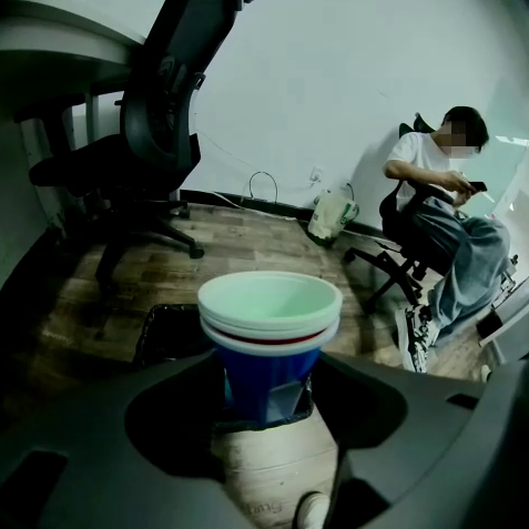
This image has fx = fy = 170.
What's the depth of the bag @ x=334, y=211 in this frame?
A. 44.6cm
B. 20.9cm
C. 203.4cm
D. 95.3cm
D
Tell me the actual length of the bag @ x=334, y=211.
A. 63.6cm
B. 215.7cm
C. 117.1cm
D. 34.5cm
D
